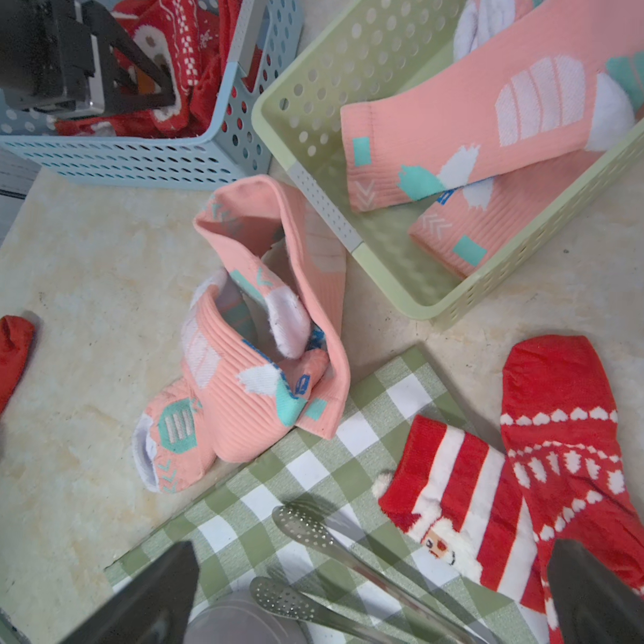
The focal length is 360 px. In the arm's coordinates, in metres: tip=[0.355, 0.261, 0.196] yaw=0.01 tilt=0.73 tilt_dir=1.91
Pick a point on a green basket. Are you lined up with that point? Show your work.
Green basket: at (384, 45)
Where the gripper would land if lowered straight down: (442, 477)
Error right in the image ≈ -0.032 m
Error up in the image ≈ 0.304 m
Image right, in the arm's axes = (cos(yaw), sin(yaw)) = (cos(0.01), sin(0.01)) = (1.000, 0.010)
Image up, in the arm's axes = (-sin(yaw), cos(yaw)) = (-0.010, 1.000)
Move = error right × image right + error up × image up = -0.032 × (1.000, 0.010) + 0.304 × (-0.010, 1.000) = (-0.035, 0.304) m
New position = tip + move = (0.355, 0.261) + (-0.035, 0.304) = (0.320, 0.565) m
Length of the move = √((-0.035)² + 0.304²) = 0.306 m
Lined up (within 0.02 m)? 0.306 ≥ 0.02, so no
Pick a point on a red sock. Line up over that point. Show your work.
Red sock: at (560, 419)
Where the gripper would land if lowered straight down: (442, 477)
Error right in the image ≈ 0.076 m
Error up in the image ≈ 0.035 m
Image right, in the arm's axes = (cos(yaw), sin(yaw)) = (cos(0.01), sin(0.01)) = (1.000, 0.010)
Image up, in the arm's axes = (-sin(yaw), cos(yaw)) = (-0.010, 1.000)
Move = error right × image right + error up × image up = 0.076 × (1.000, 0.010) + 0.035 × (-0.010, 1.000) = (0.076, 0.036) m
New position = tip + move = (0.355, 0.261) + (0.076, 0.036) = (0.431, 0.297) m
Length of the move = √(0.076² + 0.036²) = 0.084 m
Lined up already (within 0.02 m)? 0.084 ≥ 0.02, so no
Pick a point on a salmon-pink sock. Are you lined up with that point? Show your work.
Salmon-pink sock: at (513, 108)
Where the gripper would land if lowered straight down: (442, 477)
Error right in the image ≈ 0.059 m
Error up in the image ≈ 0.230 m
Image right, in the arm's axes = (cos(yaw), sin(yaw)) = (cos(0.01), sin(0.01)) = (1.000, 0.010)
Image up, in the arm's axes = (-sin(yaw), cos(yaw)) = (-0.010, 1.000)
Move = error right × image right + error up × image up = 0.059 × (1.000, 0.010) + 0.230 × (-0.010, 1.000) = (0.057, 0.231) m
New position = tip + move = (0.355, 0.261) + (0.057, 0.231) = (0.412, 0.492) m
Length of the move = √(0.057² + 0.231²) = 0.238 m
Lined up (within 0.02 m)? 0.238 ≥ 0.02, so no
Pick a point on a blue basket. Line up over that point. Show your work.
Blue basket: at (205, 162)
Where the gripper would land if lowered straight down: (442, 477)
Error right in the image ≈ -0.189 m
Error up in the image ≈ 0.235 m
Image right, in the arm's axes = (cos(yaw), sin(yaw)) = (cos(0.01), sin(0.01)) = (1.000, 0.010)
Image up, in the arm's axes = (-sin(yaw), cos(yaw)) = (-0.010, 1.000)
Move = error right × image right + error up × image up = -0.189 × (1.000, 0.010) + 0.235 × (-0.010, 1.000) = (-0.191, 0.233) m
New position = tip + move = (0.355, 0.261) + (-0.191, 0.233) = (0.164, 0.494) m
Length of the move = √((-0.191)² + 0.233²) = 0.301 m
Lined up already (within 0.02 m)? 0.301 ≥ 0.02, so no
